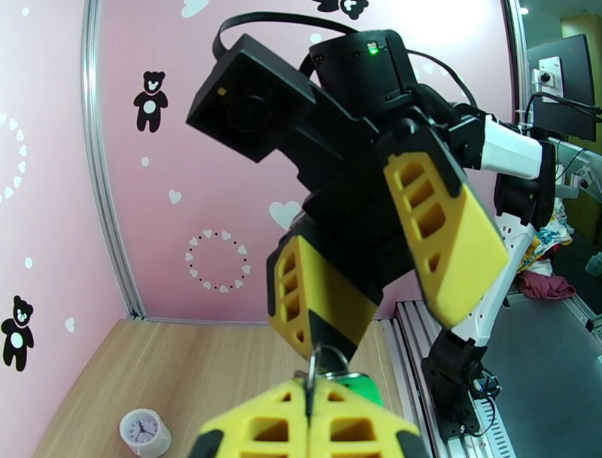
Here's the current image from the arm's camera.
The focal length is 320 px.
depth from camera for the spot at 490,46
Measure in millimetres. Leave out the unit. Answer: 511
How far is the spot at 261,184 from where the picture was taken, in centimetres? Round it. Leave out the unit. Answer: 68
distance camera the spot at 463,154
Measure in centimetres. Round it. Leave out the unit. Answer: 21
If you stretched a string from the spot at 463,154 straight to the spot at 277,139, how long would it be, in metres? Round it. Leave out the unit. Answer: 0.15
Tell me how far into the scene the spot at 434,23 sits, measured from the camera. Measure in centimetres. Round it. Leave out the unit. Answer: 51
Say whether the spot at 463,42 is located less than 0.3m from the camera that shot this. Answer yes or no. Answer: no
